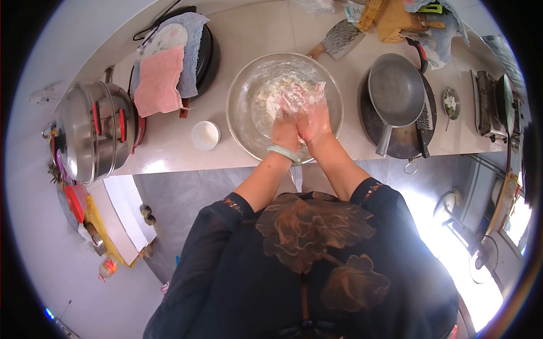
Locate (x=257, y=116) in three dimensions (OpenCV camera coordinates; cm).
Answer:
(-3.9, -15.1, 52.1)

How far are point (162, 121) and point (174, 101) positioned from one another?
0.231m

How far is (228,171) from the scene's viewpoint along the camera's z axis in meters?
1.413

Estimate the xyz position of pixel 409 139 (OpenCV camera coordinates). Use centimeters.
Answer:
(45.7, -8.6, 42.7)

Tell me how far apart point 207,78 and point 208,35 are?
0.131 meters

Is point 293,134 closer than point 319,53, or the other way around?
point 293,134

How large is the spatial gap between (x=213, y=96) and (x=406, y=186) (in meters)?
1.455

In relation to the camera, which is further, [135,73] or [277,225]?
[135,73]

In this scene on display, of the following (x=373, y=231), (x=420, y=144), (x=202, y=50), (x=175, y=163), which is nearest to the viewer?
(x=373, y=231)

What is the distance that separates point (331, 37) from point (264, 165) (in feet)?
1.459

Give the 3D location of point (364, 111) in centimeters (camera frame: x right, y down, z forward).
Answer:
(27.7, -16.0, 43.9)

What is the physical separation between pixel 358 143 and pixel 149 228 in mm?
1981

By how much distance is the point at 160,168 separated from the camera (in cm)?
62.1

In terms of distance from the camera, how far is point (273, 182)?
1.134 feet

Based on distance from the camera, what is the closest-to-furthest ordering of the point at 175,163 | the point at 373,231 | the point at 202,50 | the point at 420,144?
the point at 373,231
the point at 202,50
the point at 420,144
the point at 175,163

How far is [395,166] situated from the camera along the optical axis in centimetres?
107.1

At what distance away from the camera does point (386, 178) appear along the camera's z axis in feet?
3.598

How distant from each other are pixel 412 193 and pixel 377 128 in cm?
115.9

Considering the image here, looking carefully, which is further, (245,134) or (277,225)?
(245,134)

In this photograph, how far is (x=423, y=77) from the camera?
0.358 metres

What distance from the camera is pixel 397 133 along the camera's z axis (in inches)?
16.94

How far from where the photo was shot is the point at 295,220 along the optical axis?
0.236 metres

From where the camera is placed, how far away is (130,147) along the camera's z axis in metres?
0.443
